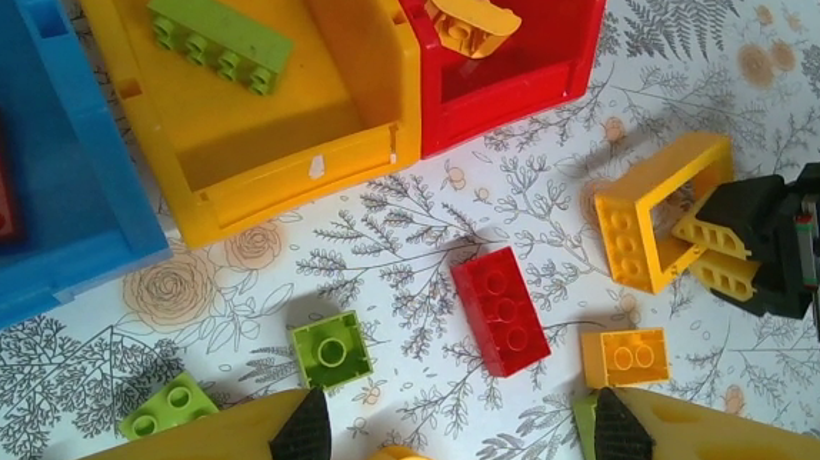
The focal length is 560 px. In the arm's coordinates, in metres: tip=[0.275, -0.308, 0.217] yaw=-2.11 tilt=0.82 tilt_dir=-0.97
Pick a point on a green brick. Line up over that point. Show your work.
Green brick: pixel (219, 35)
Going straight down, the gripper lands at: (291, 385)
Offset right in the image ≈ -0.049 m
Offset up in the image ≈ 0.158 m
Image right, in the arm's axes = (cos(yaw), sin(yaw)) = (cos(-2.11), sin(-2.11)) = (-0.513, -0.858)
Image up, in the arm's axes = (-sin(yaw), cos(yaw)) = (0.858, -0.513)
Move = offset right × image right + offset up × image up = -0.049 × (-0.513, -0.858) + 0.158 × (0.858, -0.513) = (0.161, -0.039) m
New position = tip + move = (0.275, -0.308) + (0.161, -0.039) = (0.436, -0.347) m
Distance to move = √(0.161² + (-0.039)²) = 0.166 m
Lined up already (within 0.02 m)? 0.166 ≥ 0.02, so no
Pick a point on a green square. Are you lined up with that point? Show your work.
Green square: pixel (333, 349)
Going straight down, the gripper lands at: (291, 385)
Offset right in the image ≈ 0.016 m
Offset up in the image ≈ 0.016 m
Image right, in the arm's axes = (cos(yaw), sin(yaw)) = (cos(-2.11), sin(-2.11)) = (-0.513, -0.858)
Image up, in the arm's axes = (-sin(yaw), cos(yaw)) = (0.858, -0.513)
Move = offset right × image right + offset up × image up = 0.016 × (-0.513, -0.858) + 0.016 × (0.858, -0.513) = (0.006, -0.022) m
New position = tip + move = (0.275, -0.308) + (0.006, -0.022) = (0.281, -0.330) m
Distance to move = √(0.006² + (-0.022)²) = 0.023 m
Lined up (within 0.02 m)? 0.023 ≥ 0.02, so no
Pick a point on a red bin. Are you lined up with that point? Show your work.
Red bin: pixel (546, 82)
Going straight down, the gripper lands at: (291, 385)
Offset right in the image ≈ 0.124 m
Offset up in the image ≈ 0.165 m
Image right, in the arm's axes = (cos(yaw), sin(yaw)) = (cos(-2.11), sin(-2.11)) = (-0.513, -0.858)
Image up, in the arm's axes = (-sin(yaw), cos(yaw)) = (0.858, -0.513)
Move = offset right × image right + offset up × image up = 0.124 × (-0.513, -0.858) + 0.165 × (0.858, -0.513) = (0.078, -0.191) m
New position = tip + move = (0.275, -0.308) + (0.078, -0.191) = (0.353, -0.499) m
Distance to move = √(0.078² + (-0.191)²) = 0.206 m
Lined up (within 0.02 m)? 0.206 ≥ 0.02, so no
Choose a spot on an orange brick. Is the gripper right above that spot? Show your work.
Orange brick: pixel (625, 356)
Going straight down, the gripper lands at: (291, 385)
Offset right in the image ≈ 0.188 m
Offset up in the image ≈ 0.013 m
Image right, in the arm's axes = (cos(yaw), sin(yaw)) = (cos(-2.11), sin(-2.11)) = (-0.513, -0.858)
Image up, in the arm's axes = (-sin(yaw), cos(yaw)) = (0.858, -0.513)
Move = offset right × image right + offset up × image up = 0.188 × (-0.513, -0.858) + 0.013 × (0.858, -0.513) = (-0.085, -0.168) m
New position = tip + move = (0.275, -0.308) + (-0.085, -0.168) = (0.190, -0.476) m
Distance to move = √((-0.085)² + (-0.168)²) = 0.188 m
Lined up (within 0.02 m)? 0.188 ≥ 0.02, so no
